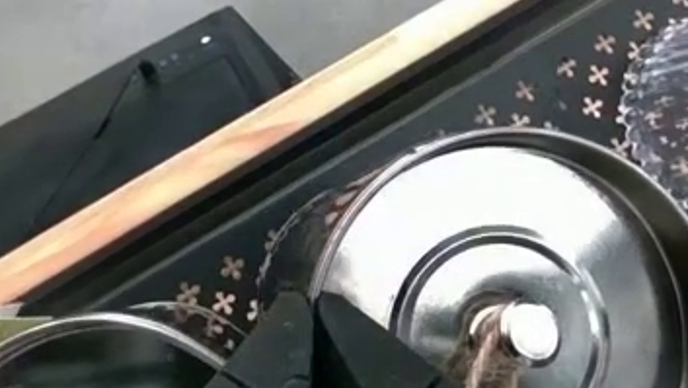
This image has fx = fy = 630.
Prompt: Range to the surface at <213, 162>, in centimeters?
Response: 30 centimeters from the camera.

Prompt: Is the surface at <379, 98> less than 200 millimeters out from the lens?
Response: No

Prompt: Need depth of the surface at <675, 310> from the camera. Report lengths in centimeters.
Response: Around 15 centimeters.

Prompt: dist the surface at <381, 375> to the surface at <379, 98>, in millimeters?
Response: Roughly 246 millimeters in a straight line.

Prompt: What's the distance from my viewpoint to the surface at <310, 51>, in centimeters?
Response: It's about 125 centimeters away.

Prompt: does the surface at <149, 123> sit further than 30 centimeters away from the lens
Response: Yes

